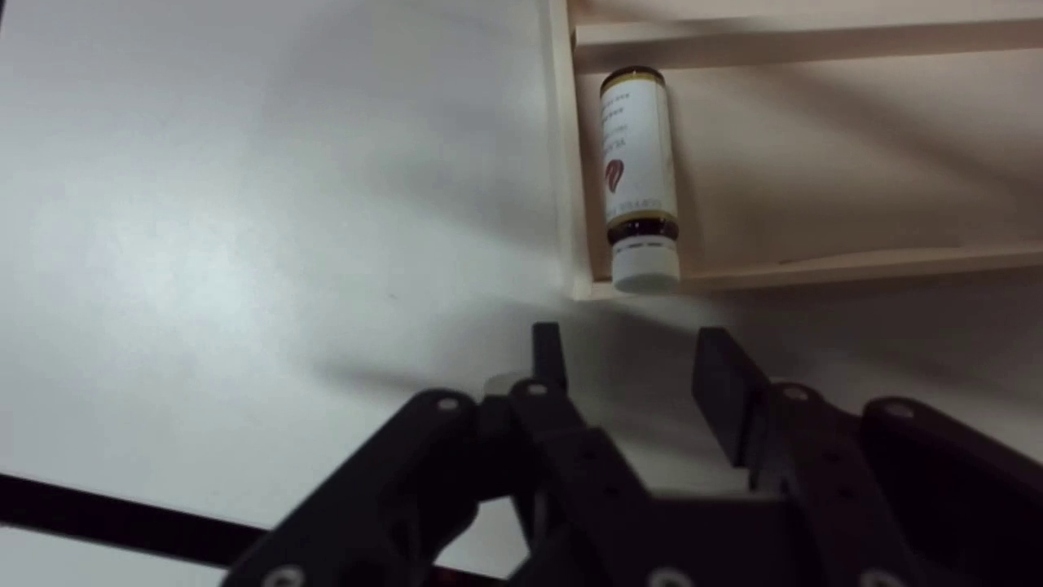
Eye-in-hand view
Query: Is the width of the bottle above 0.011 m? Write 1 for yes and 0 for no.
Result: 1
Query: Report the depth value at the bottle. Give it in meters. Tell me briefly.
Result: 0.207 m or so.
